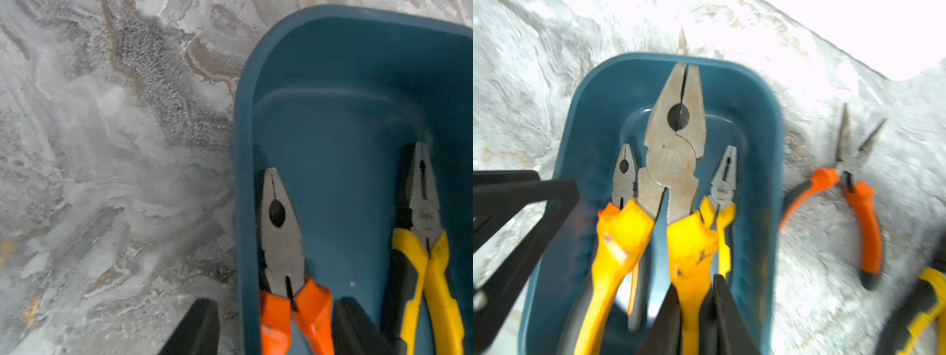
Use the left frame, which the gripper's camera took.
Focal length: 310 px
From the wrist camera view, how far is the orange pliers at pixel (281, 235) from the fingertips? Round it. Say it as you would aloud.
Six centimetres.
